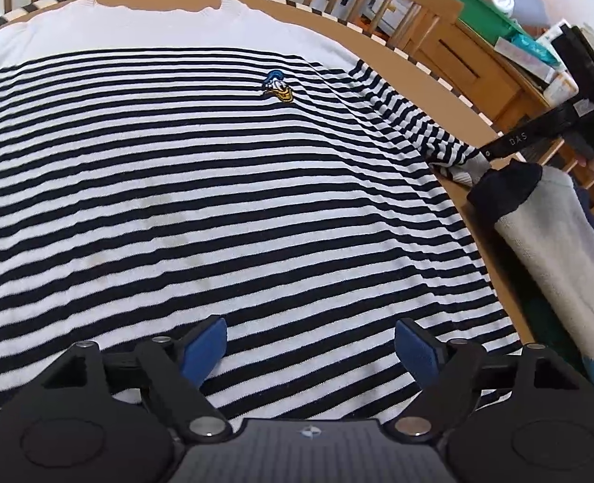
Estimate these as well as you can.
1. Report the depth difference of the surface at [542, 227] with respect to the surface at [39, 193]. Use cm. Tell me briefly.
The gap is 13.7 centimeters.
2. Depth reading at the surface at [27, 374]? Use cm. Tell me briefly.
It's roughly 11.3 centimeters from the lens.
3. How far into the scene is the surface at [167, 123], counting from the camera? Use cm. Tell me briefly.
Roughly 22.8 centimeters from the viewpoint.
